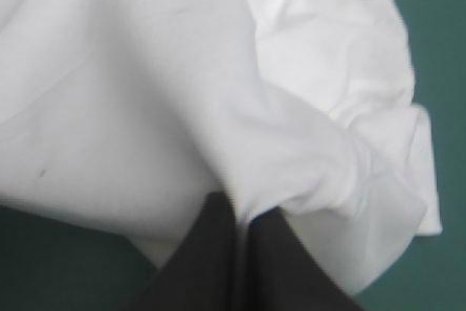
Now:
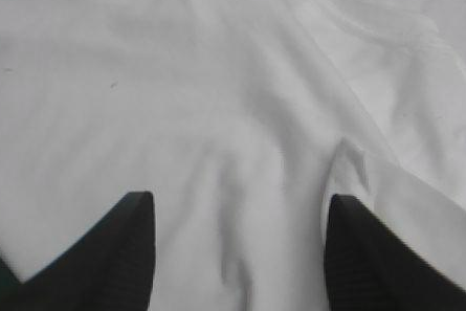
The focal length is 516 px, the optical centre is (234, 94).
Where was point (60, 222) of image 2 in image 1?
out of view
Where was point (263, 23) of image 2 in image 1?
out of view
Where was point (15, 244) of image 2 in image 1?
out of view
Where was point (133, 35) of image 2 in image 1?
out of view
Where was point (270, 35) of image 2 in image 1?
out of view
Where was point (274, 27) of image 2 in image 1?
out of view
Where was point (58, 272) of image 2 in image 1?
on the gripper
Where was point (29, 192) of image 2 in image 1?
out of view
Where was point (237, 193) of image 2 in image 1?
out of view
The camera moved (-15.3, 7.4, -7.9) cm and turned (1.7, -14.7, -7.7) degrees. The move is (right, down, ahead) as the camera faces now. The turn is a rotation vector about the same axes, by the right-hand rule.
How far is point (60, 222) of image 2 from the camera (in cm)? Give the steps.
In image 1: out of view, so can't triangulate
Depth ~ 31.7 cm
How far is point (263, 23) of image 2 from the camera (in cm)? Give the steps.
In image 1: out of view, so can't triangulate
Depth ~ 35.5 cm
